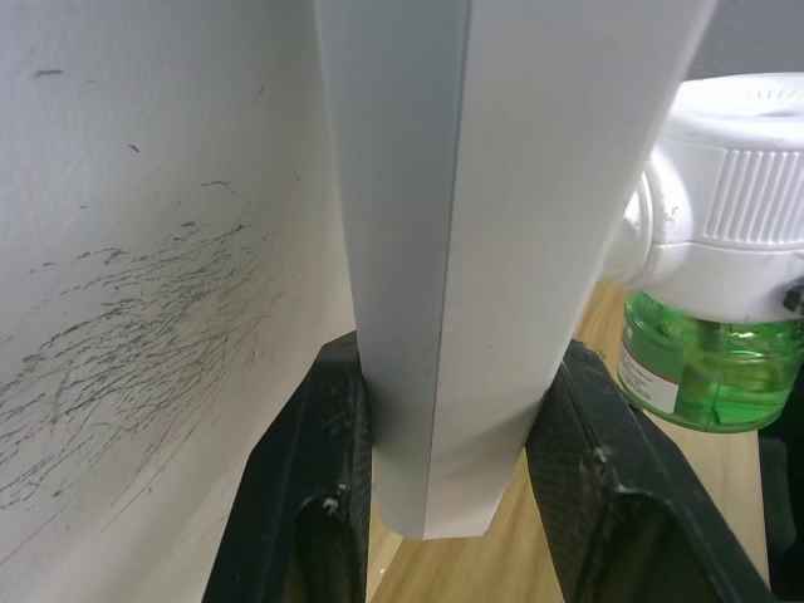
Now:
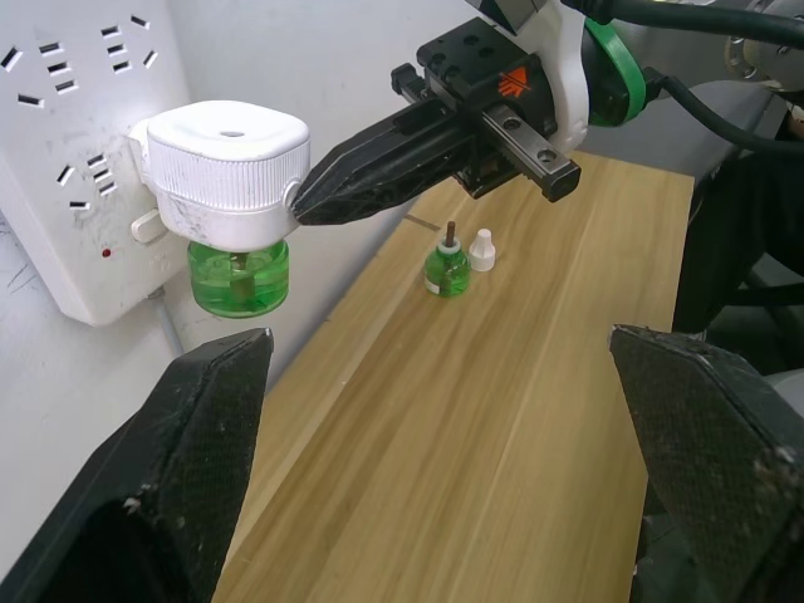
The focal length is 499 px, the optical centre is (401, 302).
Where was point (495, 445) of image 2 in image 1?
out of view
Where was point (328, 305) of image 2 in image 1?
hidden
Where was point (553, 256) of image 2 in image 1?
hidden
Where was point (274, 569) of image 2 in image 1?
out of view
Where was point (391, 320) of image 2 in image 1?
hidden
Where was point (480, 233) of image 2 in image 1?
hidden
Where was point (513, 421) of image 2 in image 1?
out of view
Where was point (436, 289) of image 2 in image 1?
hidden
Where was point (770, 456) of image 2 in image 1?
on the gripper
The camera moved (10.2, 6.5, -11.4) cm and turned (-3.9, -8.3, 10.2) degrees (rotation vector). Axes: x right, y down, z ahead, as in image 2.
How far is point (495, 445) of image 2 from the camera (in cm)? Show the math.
Match in image 1: out of view, so can't triangulate
Depth ~ 37.7 cm
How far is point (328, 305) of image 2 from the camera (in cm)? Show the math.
Match in image 1: hidden, so can't triangulate
Depth ~ 48.7 cm
